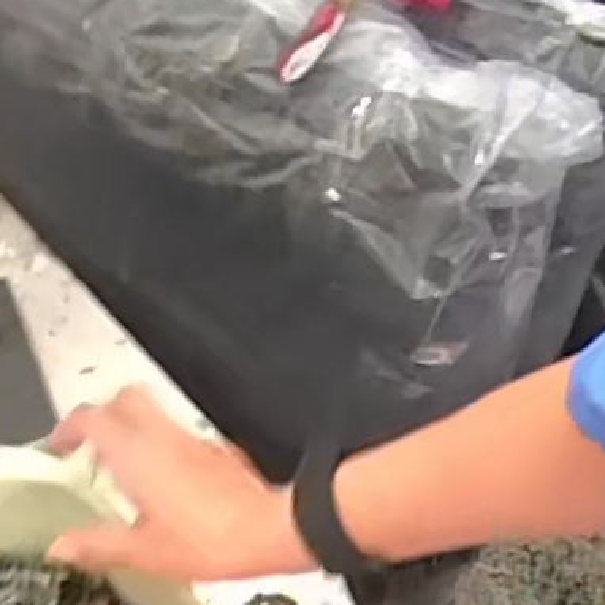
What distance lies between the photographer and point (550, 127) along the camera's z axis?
28.56 inches

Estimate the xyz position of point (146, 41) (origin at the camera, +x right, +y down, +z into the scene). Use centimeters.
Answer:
(-13.9, -23.1, 85.9)

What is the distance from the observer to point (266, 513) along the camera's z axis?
0.461 m

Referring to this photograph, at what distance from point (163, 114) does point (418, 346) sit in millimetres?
301

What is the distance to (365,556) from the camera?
442 mm

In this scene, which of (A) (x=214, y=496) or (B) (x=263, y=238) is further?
(B) (x=263, y=238)

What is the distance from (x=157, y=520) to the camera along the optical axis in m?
0.467

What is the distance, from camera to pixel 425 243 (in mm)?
761

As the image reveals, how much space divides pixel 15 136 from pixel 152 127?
261mm

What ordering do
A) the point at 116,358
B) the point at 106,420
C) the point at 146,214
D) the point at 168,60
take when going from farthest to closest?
the point at 146,214
the point at 168,60
the point at 116,358
the point at 106,420

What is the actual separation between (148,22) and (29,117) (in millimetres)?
215

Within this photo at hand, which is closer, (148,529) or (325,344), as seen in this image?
(148,529)

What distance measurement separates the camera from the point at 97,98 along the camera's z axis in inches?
35.28

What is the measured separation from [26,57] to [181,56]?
23.9cm

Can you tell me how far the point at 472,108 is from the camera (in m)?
0.744

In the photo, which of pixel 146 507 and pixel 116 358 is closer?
pixel 146 507

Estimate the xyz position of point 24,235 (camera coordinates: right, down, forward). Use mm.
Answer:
(-241, -59, 852)

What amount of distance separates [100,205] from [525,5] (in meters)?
0.440

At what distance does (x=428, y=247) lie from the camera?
29.97 inches

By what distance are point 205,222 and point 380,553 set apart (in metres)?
0.515

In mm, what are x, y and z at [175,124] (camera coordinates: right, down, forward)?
(-112, -157, 854)

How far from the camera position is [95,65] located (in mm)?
902

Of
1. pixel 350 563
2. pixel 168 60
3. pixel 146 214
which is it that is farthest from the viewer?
pixel 146 214
